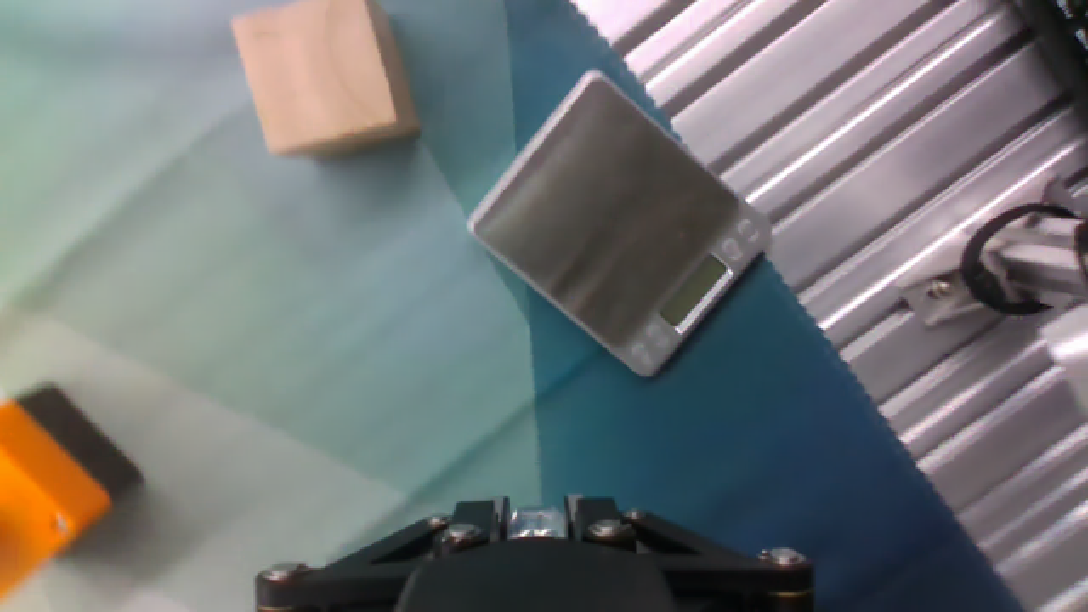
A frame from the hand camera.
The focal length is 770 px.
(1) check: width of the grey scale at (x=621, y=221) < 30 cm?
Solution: yes
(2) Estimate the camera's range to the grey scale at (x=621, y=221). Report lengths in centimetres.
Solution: around 39.1 cm
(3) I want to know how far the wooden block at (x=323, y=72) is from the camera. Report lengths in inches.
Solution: around 13.3 in
